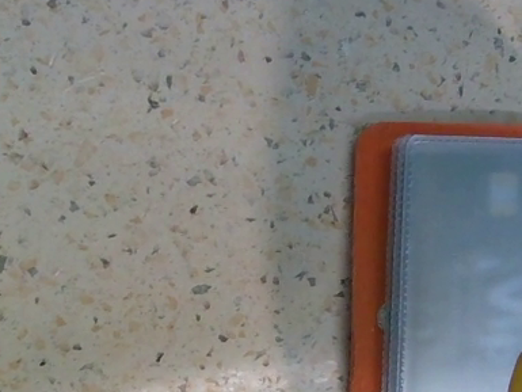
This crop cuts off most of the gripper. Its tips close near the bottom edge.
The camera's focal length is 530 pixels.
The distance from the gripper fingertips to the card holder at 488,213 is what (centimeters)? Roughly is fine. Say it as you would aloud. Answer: eight centimetres
